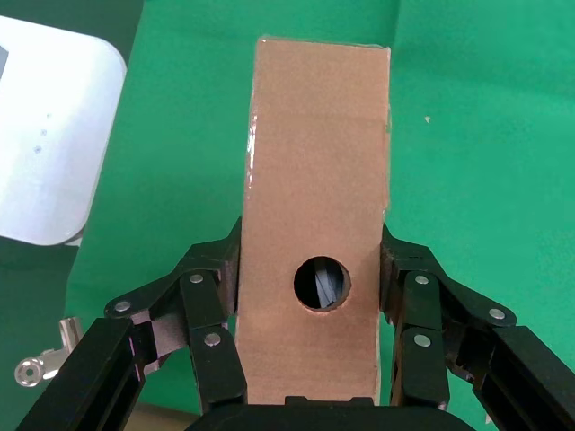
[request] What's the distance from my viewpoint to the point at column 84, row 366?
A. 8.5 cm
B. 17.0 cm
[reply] A.
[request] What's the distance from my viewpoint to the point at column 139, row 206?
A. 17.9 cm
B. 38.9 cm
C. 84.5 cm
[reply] B.
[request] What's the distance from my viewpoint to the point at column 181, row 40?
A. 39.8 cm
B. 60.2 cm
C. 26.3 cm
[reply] A.
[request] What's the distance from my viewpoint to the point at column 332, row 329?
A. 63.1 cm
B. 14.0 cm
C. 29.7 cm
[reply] B.
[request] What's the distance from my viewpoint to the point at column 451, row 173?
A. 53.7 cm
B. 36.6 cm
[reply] B.
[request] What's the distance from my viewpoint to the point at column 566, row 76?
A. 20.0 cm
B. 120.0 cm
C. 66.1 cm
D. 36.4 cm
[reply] D.
